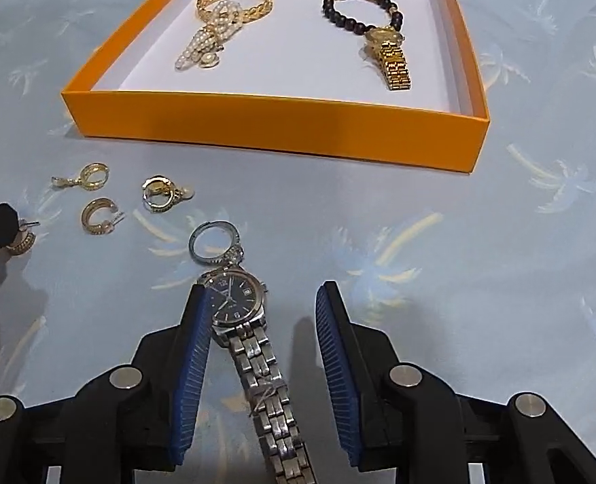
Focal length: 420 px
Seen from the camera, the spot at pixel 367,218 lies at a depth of 6.7in.
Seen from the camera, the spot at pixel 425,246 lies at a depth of 6.3in.
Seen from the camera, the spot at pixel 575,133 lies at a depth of 7.5in.
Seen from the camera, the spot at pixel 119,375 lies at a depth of 3.1in.
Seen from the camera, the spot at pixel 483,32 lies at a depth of 9.8in.
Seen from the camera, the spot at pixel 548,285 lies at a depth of 5.8in.
